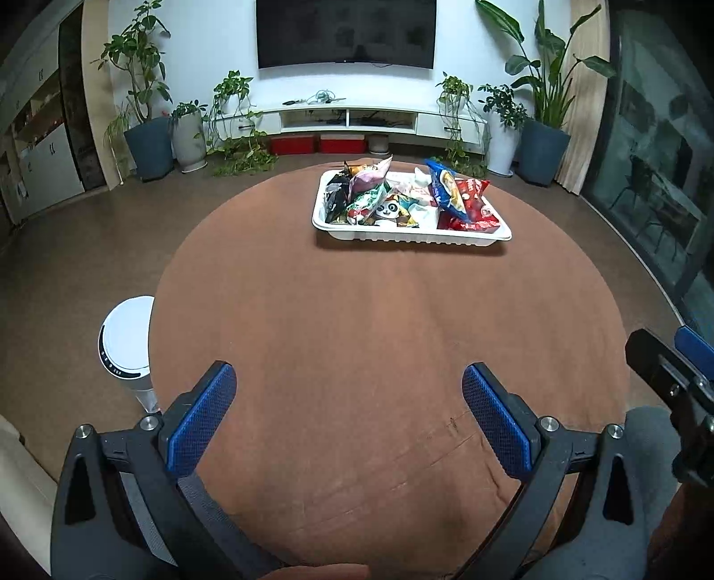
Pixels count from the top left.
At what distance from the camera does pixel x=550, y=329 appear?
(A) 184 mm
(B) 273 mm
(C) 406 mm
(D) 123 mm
B
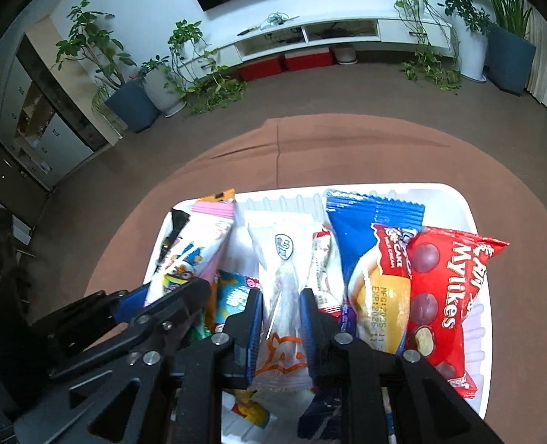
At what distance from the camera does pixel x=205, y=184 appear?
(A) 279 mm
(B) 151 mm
A
